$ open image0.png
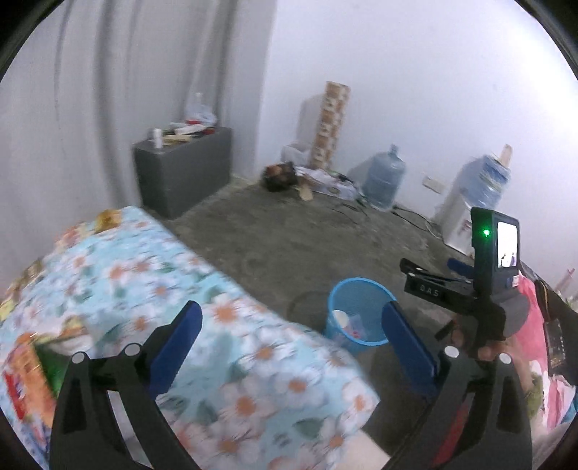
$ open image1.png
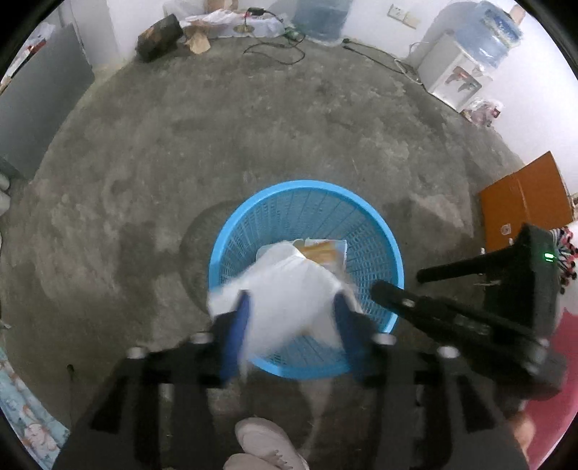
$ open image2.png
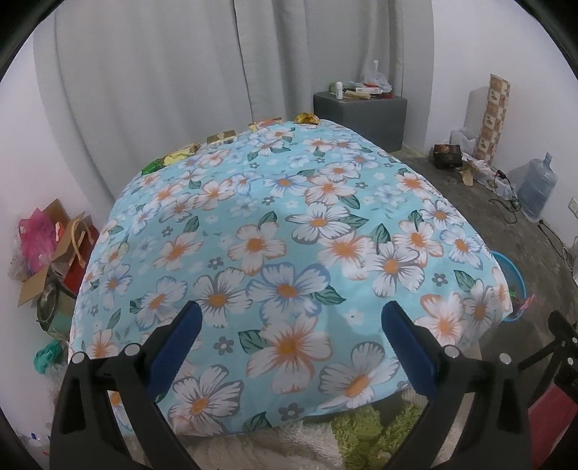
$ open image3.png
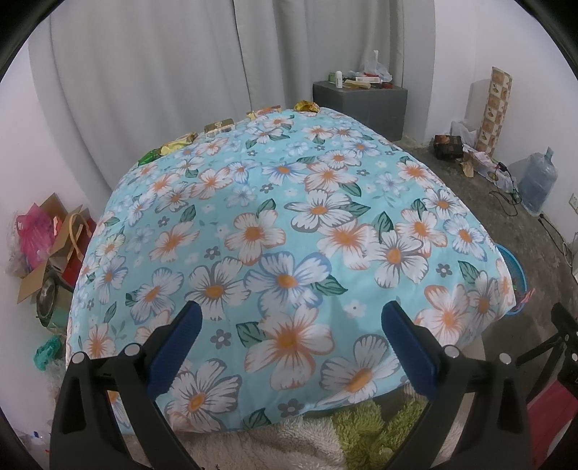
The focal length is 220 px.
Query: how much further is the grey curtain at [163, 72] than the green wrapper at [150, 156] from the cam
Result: About 24 centimeters.
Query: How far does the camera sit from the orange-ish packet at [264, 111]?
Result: About 51 centimeters.
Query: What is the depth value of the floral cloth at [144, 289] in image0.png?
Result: About 28 centimeters.
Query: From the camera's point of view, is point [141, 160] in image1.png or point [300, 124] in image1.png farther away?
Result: Point [300, 124] in image1.png.
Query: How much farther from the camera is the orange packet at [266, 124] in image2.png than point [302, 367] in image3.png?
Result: 39 centimeters.
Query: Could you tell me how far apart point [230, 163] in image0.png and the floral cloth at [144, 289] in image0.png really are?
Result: About 126 centimeters.
